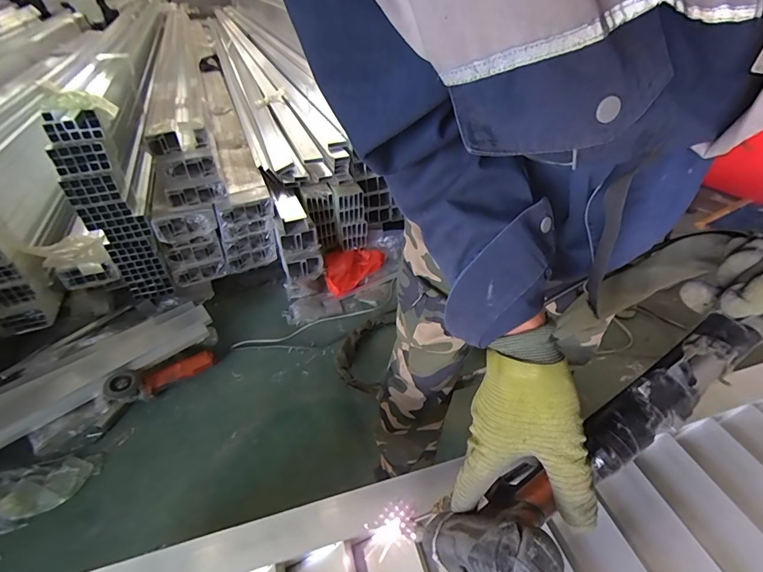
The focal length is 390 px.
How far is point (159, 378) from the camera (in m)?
1.112
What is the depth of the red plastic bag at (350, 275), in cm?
153.5
